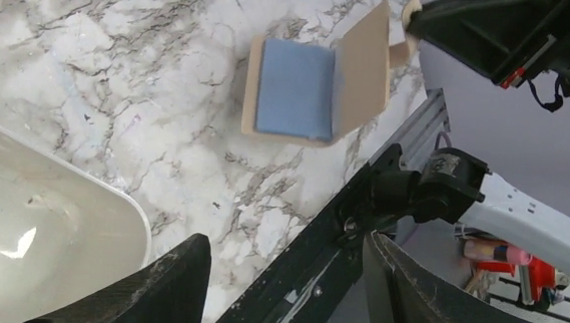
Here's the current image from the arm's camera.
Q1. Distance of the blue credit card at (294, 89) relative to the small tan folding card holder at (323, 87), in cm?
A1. Approx. 2.8 centimetres.

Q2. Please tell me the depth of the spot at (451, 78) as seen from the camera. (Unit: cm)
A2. Approx. 79.5 centimetres.

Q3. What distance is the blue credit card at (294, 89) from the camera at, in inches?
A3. Approx. 15.8 inches.

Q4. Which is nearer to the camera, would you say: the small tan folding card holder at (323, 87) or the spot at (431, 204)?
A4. The small tan folding card holder at (323, 87).

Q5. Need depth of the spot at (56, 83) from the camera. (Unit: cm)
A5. Approx. 30.1 centimetres.

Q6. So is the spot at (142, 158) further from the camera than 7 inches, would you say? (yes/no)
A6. Yes.

